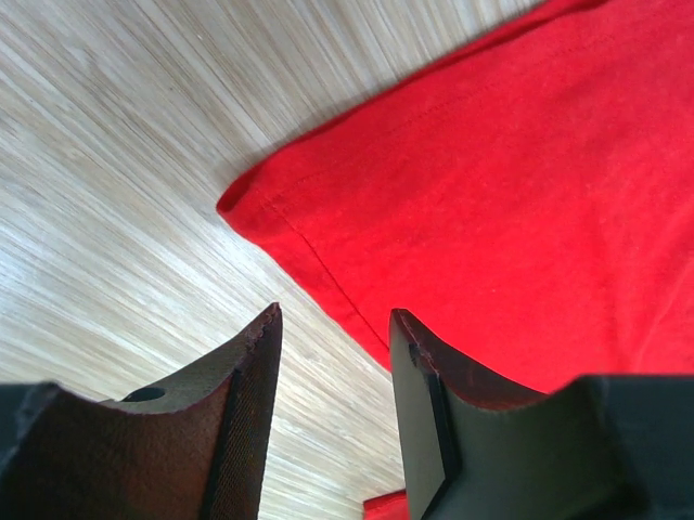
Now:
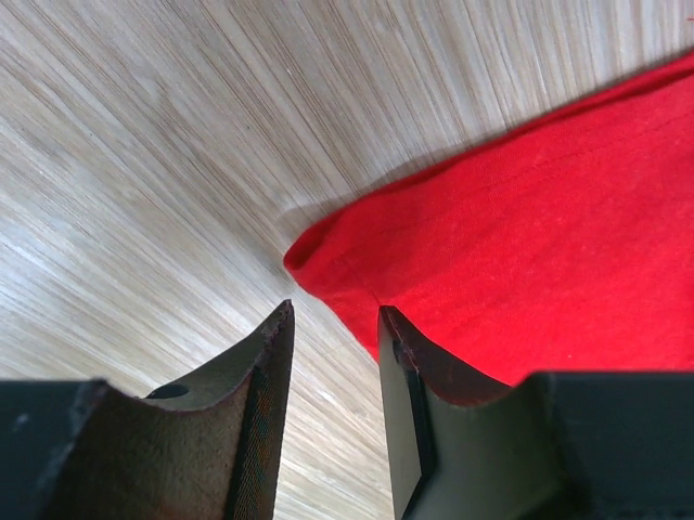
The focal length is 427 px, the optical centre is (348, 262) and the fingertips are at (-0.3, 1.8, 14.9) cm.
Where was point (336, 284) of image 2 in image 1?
[268, 229]
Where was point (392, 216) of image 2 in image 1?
[308, 163]
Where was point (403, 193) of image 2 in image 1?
[315, 141]
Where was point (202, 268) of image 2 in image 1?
[147, 221]
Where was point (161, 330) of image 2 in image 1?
[117, 285]
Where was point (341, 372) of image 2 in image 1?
[288, 318]
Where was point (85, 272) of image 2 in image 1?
[40, 231]
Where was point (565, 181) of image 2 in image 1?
[455, 124]
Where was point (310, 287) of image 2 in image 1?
[245, 233]
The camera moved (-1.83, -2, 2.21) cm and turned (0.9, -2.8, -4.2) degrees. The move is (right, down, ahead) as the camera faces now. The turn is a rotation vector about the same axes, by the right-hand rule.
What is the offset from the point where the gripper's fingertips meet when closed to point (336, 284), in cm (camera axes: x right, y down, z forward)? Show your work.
In image 1: (268, 229)
Lens distortion: small
With the camera's turn undone = (268, 229) rotated by (-0.9, 2.8, 4.2) degrees = (292, 231)
Disparity in y = 231 − 284 = -53 px
Pixels from centre = 231 − 262 = -31 px
Depth = (focal length × move down − pixels from centre × move ahead) ÷ disparity = (427 × (-2) − (-31) × 2.21) ÷ (-53) = (-854 − (-68.51)) ÷ (-53) = -785.49 ÷ (-53) = 14.8 cm
Right of the camera = (x − centre x) × depth ÷ focal length = (336 − 348) × 14.8 ÷ 427 = -0.4 cm
Down from the camera = (y − centre y) × depth ÷ focal length = (284 − 262) × 14.8 ÷ 427 = 0.8 cm
From the fingertips = (right, down, depth) − fingertips = (-0.4, 0.8, 14.8) − (-0.3, 1.8, 14.9) = (-0.1, -1.0, -0.1) cm
Between the fingers? maybe
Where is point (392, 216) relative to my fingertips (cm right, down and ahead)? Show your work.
In image 1: (308, 163)
Lens distortion: small
With the camera's turn undone = (308, 163) rotated by (-0.9, 2.8, 4.2) degrees = (336, 168)
Disparity in x = 336 − 392 = -56 px
Pixels from centre = 336 − 348 = -12 px
Depth = (focal length × move right − pixels from centre × move ahead) ÷ disparity = (427 × (-1.83) − (-12) × 2.21) ÷ (-56) = (-781.41 − (-26.52)) ÷ (-56) = -754.89 ÷ (-56) = 13.5 cm
Right of the camera = (x − centre x) × depth ÷ focal length = (392 − 348) × 13.5 ÷ 427 = 1.4 cm
Down from the camera = (y − centre y) × depth ÷ focal length = (216 − 262) × 13.5 ÷ 427 = -1.5 cm
From the fingertips = (right, down, depth) − fingertips = (1.4, -1.5, 13.5) − (-0.3, 1.8, 14.9) = (1.7, -3.3, -1.4) cm
Between the fingers? no
